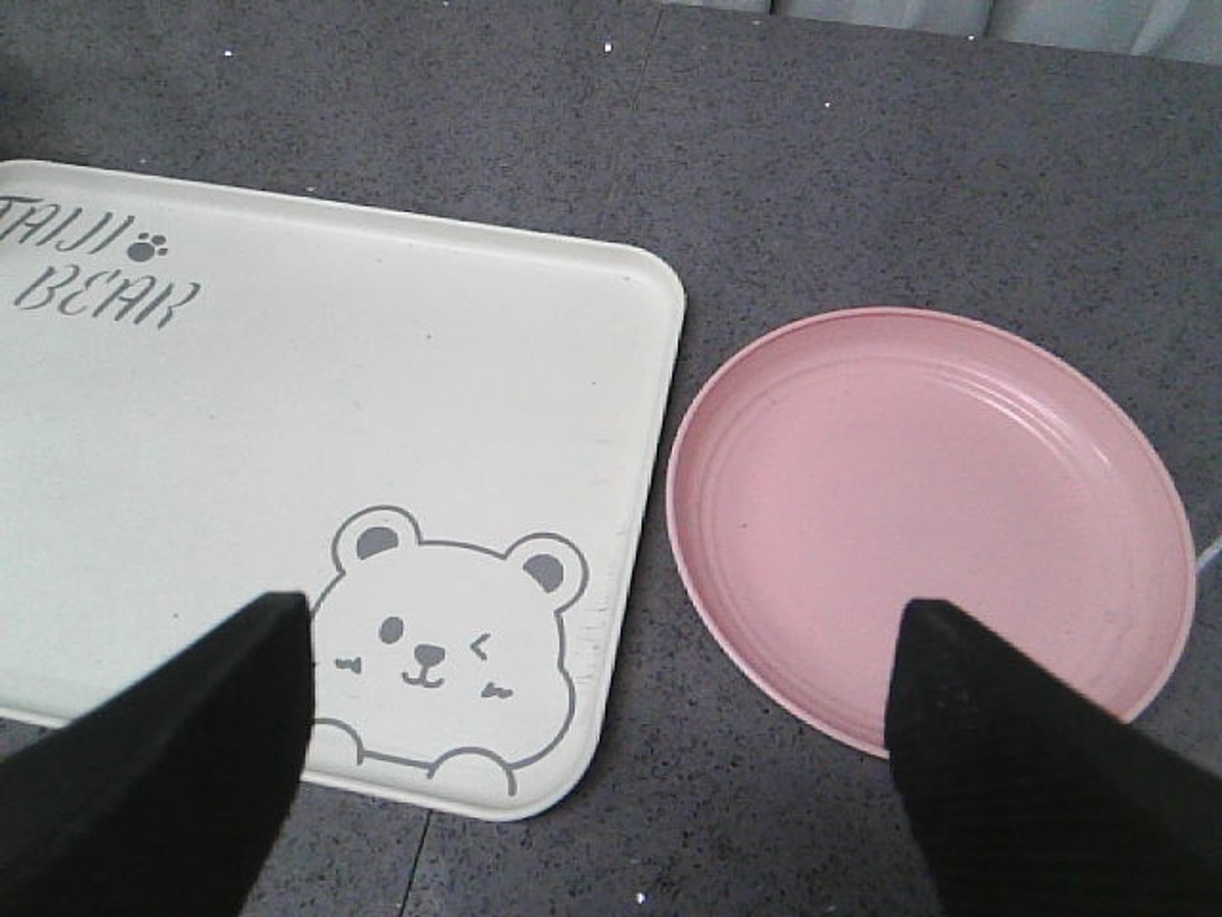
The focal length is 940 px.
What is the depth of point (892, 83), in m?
0.558
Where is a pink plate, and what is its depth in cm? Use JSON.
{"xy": [875, 459], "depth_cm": 40.7}
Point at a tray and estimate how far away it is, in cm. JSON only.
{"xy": [388, 415], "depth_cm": 42.1}
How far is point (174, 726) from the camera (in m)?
0.084
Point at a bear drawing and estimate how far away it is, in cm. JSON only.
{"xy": [440, 635], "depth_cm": 36.6}
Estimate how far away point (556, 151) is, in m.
0.523
